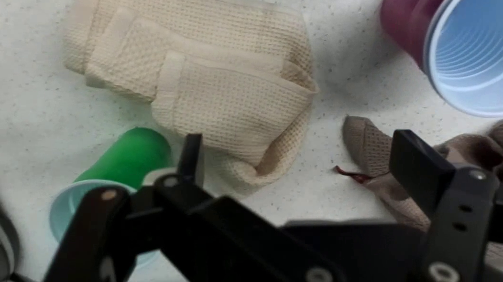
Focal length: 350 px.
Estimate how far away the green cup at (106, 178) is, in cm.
30.8
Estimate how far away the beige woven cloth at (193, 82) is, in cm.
30.7
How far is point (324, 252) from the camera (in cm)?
8.4
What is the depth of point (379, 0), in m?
0.306
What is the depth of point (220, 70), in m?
0.300
